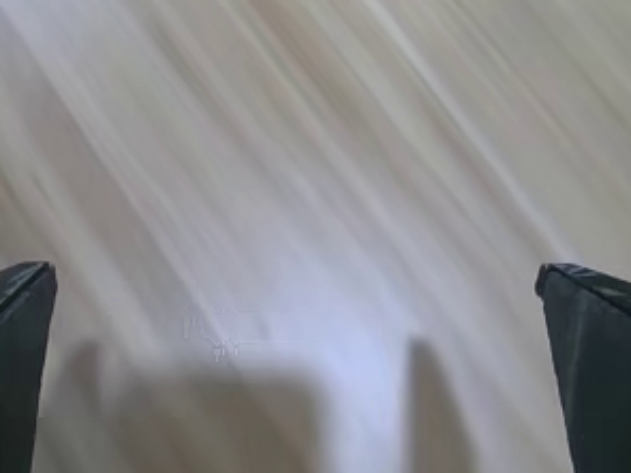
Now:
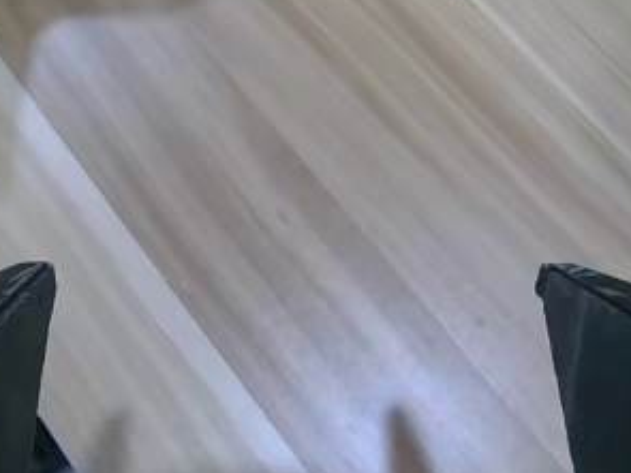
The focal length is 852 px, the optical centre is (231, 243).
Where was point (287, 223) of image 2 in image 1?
[44, 190]
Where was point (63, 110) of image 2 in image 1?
out of view
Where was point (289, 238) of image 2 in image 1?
[44, 209]
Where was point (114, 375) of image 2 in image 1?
out of view
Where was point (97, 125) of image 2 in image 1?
out of view
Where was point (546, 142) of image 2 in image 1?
[372, 107]
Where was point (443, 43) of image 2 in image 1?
out of view
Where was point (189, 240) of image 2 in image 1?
out of view
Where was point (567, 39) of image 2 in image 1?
out of view
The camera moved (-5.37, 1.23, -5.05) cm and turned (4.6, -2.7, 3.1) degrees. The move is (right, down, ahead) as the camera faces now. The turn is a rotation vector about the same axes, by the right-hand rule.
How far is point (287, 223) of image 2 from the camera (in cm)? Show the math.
Match in image 1: (44, 190)
Lens distortion: small
Without the rotation = (44, 190) rotated by (-4.6, 2.7, -3.1) degrees = (85, 268)
Shift in x = 85 - 287 = -202 px
Pixels from centre = 85 - 231 = -146 px
Depth = (focal length * move right - pixels from centre * move ahead) / shift = (852 * (-5.37) - (-146) * (-5.05)) / (-202) = (-4575.24 - 737.3) / (-202) = -5312.54 / (-202) = 26.3 cm
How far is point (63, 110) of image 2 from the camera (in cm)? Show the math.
Match in image 1: out of view, so can't triangulate
Depth by eye: about 28.3 cm
